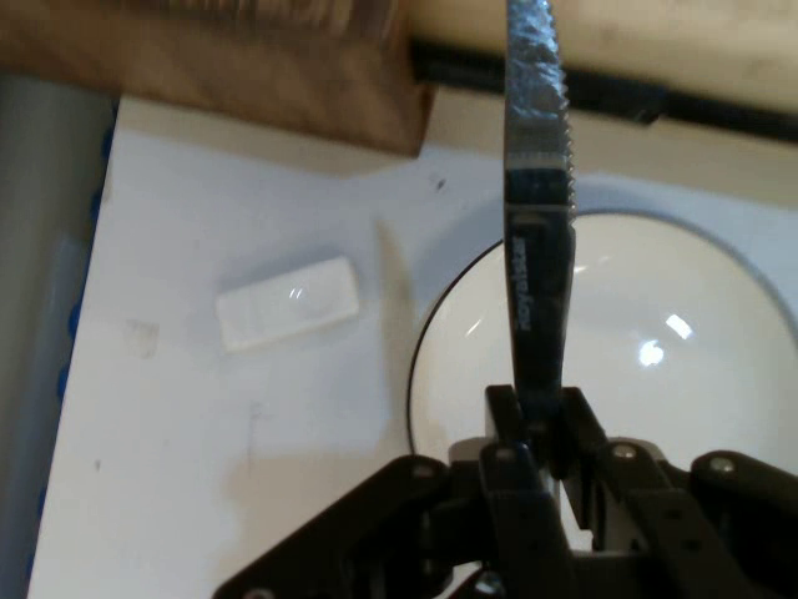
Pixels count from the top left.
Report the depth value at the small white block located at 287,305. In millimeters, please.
385 millimeters
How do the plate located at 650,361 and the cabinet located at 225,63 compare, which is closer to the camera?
The cabinet
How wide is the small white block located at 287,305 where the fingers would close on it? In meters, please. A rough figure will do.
0.03 meters
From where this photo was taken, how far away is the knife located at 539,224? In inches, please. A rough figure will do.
6 inches
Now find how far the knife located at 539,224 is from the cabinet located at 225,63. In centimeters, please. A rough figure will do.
21 centimeters
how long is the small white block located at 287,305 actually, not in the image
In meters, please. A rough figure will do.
0.07 meters
